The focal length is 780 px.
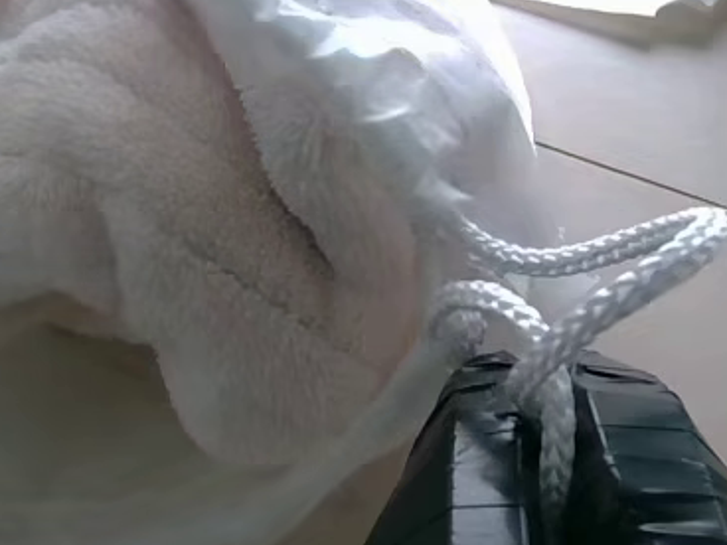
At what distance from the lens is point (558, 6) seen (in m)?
0.279

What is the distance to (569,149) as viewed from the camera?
0.716 ft

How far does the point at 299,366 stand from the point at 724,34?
22.7cm

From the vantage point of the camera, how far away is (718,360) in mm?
158

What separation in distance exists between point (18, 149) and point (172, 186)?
21 millimetres

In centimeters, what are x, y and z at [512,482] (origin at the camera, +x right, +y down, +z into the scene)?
(1.2, 1.7, 6.3)

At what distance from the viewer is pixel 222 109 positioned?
10.8 centimetres

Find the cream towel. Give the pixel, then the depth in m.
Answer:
(87, 269), 0.106 m

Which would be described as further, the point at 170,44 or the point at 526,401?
the point at 170,44

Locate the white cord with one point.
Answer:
[589, 255]

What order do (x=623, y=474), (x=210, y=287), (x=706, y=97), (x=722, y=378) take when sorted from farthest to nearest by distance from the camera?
(x=706, y=97) > (x=722, y=378) > (x=210, y=287) > (x=623, y=474)

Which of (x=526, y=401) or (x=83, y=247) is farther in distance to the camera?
(x=83, y=247)

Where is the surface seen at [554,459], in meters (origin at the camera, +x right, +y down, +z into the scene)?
(0.017, 0.017, 0.068)

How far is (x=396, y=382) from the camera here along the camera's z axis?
3.93 inches

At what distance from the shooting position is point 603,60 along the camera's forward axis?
25.3 centimetres

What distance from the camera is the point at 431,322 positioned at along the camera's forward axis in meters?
0.092

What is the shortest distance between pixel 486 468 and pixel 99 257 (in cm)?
6.3

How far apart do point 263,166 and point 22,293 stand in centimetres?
3.6

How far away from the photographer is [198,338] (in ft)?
0.341
